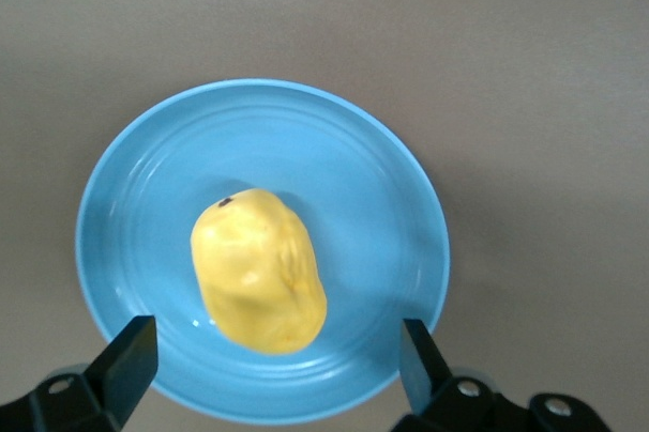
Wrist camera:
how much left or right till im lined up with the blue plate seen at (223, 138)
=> That's 3.5 cm left.
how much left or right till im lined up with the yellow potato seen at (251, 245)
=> That's 1.6 cm left.
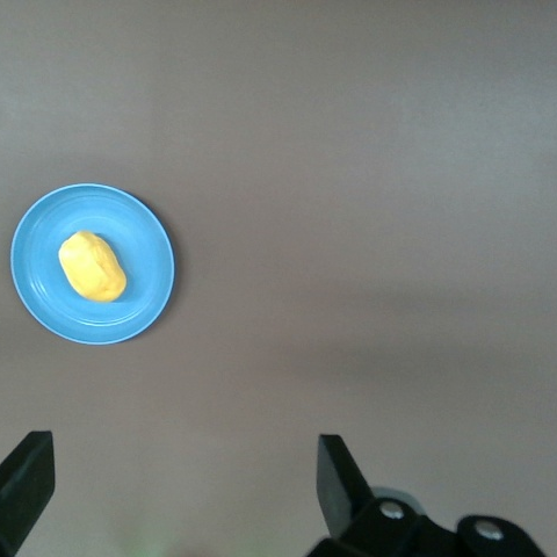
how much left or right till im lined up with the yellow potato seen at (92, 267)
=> That's 13.2 cm left.
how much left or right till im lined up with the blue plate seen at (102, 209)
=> That's 12.8 cm left.
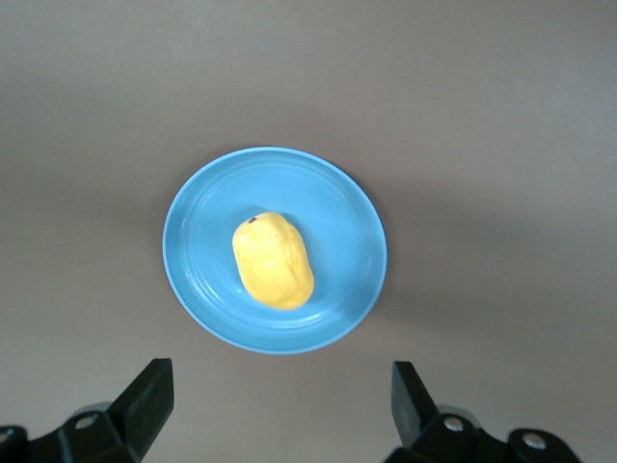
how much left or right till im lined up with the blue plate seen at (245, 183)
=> That's 4.5 cm left.
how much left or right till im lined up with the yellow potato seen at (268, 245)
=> That's 2.2 cm left.
